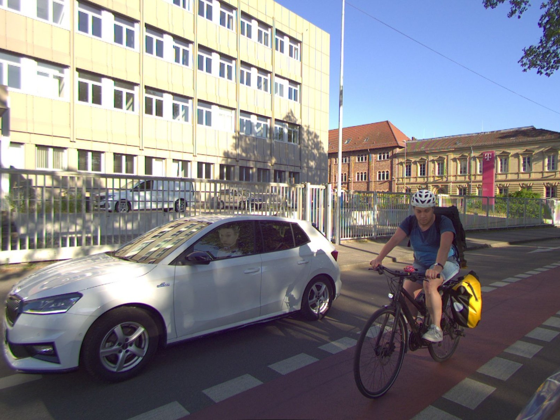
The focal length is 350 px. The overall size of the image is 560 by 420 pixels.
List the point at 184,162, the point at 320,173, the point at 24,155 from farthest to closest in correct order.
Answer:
1. the point at 320,173
2. the point at 184,162
3. the point at 24,155

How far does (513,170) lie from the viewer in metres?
49.3

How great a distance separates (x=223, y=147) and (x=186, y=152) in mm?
3930

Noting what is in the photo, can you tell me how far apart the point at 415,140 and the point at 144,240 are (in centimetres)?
6580

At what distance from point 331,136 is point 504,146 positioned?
33.7 m

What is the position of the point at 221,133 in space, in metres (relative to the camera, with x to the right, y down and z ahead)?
(-5.46, -6.79, 31.96)

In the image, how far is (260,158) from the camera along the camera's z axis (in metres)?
35.4

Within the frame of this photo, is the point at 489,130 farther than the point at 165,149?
Yes

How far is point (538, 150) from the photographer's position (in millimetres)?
47295

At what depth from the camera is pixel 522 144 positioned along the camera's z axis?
4851cm

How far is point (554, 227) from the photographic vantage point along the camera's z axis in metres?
22.8

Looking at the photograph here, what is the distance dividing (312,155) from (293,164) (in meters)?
3.50

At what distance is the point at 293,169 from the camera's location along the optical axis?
128ft

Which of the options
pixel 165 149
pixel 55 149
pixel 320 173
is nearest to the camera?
pixel 55 149

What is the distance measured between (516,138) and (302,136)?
32098 millimetres

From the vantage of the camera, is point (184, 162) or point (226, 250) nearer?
point (226, 250)

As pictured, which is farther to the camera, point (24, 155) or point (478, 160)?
point (478, 160)

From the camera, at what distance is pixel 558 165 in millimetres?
46238

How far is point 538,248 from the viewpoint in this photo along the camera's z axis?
42.5 ft

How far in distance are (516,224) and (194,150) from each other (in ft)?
79.7

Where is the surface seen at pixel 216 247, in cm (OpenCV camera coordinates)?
(-89, 50, 482)

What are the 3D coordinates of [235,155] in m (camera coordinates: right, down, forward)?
(-4.23, -5.04, 33.09)

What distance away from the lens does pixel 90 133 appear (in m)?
24.0
